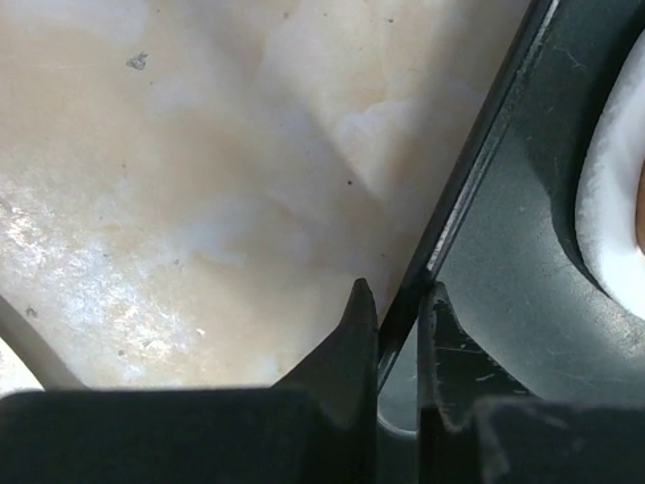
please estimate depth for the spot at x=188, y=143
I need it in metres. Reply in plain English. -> The spot at x=188, y=143 is at a depth of 0.135m.
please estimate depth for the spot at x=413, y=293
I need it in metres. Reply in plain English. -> The spot at x=413, y=293 is at a depth of 0.156m.
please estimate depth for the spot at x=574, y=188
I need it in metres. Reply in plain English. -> The spot at x=574, y=188 is at a depth of 0.163m.
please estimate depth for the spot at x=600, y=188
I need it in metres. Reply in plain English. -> The spot at x=600, y=188 is at a depth of 0.154m.
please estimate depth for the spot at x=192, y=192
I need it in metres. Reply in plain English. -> The spot at x=192, y=192 is at a depth of 0.140m.
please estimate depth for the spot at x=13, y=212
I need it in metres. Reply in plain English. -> The spot at x=13, y=212 is at a depth of 0.133m.
